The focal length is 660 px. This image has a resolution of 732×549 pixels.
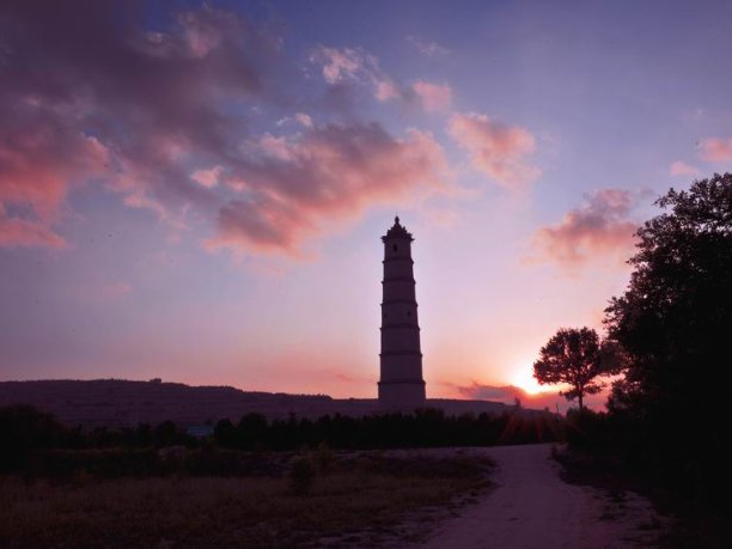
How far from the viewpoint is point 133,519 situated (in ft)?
55.0

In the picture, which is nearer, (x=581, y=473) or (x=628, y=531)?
(x=628, y=531)

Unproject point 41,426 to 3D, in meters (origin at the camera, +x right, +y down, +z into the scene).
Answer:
(-20.35, 9.52, 41.05)

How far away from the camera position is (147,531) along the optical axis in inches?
597

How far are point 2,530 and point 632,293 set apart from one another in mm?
14905

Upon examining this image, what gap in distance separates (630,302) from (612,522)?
542cm

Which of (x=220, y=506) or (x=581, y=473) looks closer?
(x=220, y=506)

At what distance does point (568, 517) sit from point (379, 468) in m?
16.4

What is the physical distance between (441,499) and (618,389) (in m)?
6.62

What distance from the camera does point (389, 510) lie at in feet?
60.2

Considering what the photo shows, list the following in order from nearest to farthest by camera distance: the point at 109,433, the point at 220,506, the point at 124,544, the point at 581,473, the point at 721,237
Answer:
1. the point at 721,237
2. the point at 124,544
3. the point at 220,506
4. the point at 581,473
5. the point at 109,433

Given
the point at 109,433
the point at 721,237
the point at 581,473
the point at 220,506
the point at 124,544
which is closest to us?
the point at 721,237

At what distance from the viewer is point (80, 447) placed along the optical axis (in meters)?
40.8

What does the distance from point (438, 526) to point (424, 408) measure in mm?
36886

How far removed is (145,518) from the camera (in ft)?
55.7

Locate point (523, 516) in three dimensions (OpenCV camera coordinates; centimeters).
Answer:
(418, 642, 1745)

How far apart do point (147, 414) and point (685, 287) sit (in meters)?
59.9

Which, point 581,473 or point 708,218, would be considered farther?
point 581,473

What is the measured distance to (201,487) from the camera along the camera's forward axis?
25.1 meters

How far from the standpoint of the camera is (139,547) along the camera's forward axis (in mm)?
13459

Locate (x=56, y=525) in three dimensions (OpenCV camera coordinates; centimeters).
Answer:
(-745, 605, 1578)

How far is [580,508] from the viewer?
18.3 metres

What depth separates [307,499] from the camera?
832 inches
